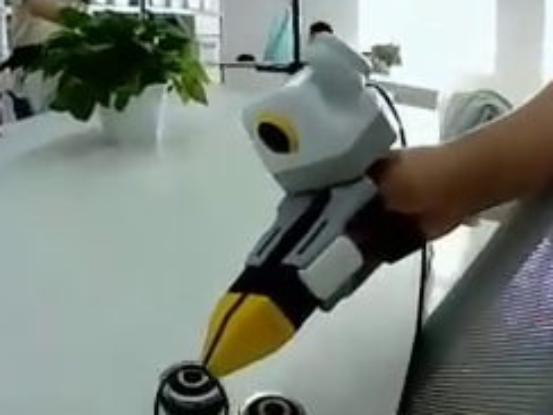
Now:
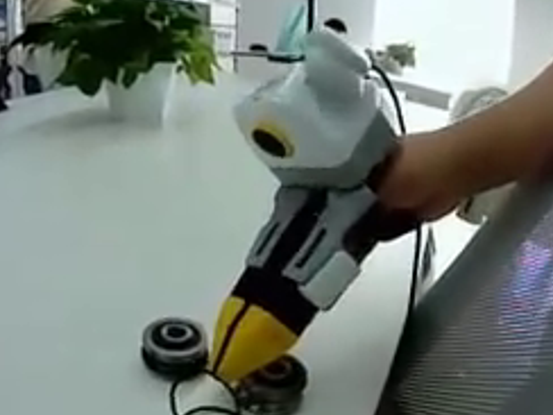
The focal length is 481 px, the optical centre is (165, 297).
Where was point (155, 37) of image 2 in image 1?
[145, 59]
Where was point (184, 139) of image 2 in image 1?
[179, 161]
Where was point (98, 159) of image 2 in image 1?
[96, 188]
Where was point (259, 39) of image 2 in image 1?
[246, 49]
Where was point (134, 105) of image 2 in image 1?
[128, 128]
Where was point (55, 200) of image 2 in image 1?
[57, 235]
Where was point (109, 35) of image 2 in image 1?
[100, 59]
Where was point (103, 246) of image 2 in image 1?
[109, 282]
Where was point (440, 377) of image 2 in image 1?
[449, 402]
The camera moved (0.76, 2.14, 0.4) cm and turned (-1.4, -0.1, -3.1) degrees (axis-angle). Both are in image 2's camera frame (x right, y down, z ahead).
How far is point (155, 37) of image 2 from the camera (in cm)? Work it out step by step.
Match in image 1: (145, 59)
Lens distortion: too large to triangulate
Depth ≈ 83.2 cm
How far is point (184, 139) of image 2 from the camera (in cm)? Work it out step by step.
Match in image 1: (179, 161)
Lens distortion: too large to triangulate
Depth ≈ 84.1 cm
